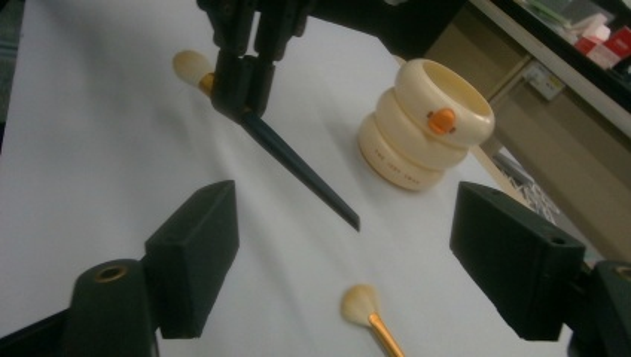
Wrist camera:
Which of the two, the surface at x=543, y=101 or the surface at x=162, y=107, is further from the camera?
The surface at x=543, y=101.

Which is closer to the camera if you compare the surface at x=185, y=275 and the surface at x=581, y=66?
The surface at x=185, y=275.

How far is the surface at x=478, y=335 to the surface at x=514, y=201? Use centimeters.
21.3 cm.

Which is nearest the camera out of the surface at x=514, y=201 and the surface at x=30, y=42?
The surface at x=514, y=201.

The surface at x=478, y=335 — depth? Use centimeters.
24.7 cm.

